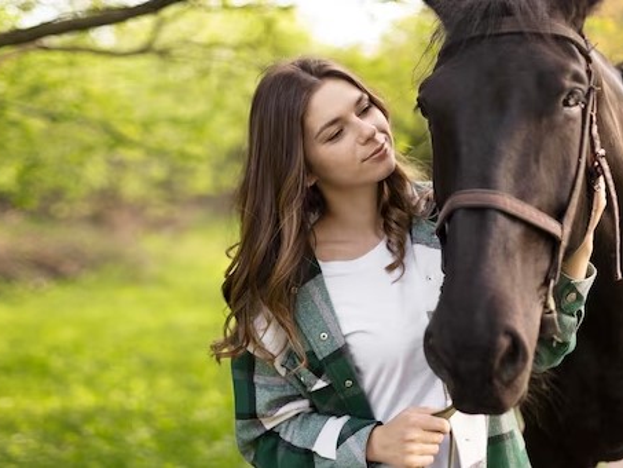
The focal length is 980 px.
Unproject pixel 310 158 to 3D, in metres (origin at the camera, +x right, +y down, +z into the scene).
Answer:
(0.00, -0.19, 2.47)

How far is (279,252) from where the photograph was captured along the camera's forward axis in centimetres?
245

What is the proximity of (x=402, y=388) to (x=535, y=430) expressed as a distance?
2.75ft

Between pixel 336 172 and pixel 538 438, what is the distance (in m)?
1.18

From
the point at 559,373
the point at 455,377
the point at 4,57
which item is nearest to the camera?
the point at 455,377

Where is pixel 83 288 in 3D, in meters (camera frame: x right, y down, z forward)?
(-4.22, 1.00, 18.10)

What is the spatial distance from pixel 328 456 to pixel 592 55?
1.11 metres

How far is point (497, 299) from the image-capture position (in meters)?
1.78

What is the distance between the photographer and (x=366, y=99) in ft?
8.16

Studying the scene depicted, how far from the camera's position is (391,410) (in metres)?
2.36

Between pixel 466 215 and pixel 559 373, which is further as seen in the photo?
pixel 559 373

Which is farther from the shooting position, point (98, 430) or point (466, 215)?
point (98, 430)

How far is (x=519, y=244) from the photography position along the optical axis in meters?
1.87

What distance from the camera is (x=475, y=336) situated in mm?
1750

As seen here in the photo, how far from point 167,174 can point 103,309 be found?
6204 mm

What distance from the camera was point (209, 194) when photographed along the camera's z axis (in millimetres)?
28564

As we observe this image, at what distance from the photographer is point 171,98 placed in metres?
12.0

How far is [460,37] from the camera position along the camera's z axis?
81.6 inches

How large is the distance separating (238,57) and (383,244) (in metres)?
4.31

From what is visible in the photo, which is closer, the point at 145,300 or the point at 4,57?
the point at 4,57

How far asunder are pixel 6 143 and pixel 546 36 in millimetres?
6075

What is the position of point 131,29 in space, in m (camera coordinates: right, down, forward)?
(-1.34, -1.52, 7.29)

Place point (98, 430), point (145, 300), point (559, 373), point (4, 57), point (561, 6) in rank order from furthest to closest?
point (145, 300), point (98, 430), point (4, 57), point (559, 373), point (561, 6)
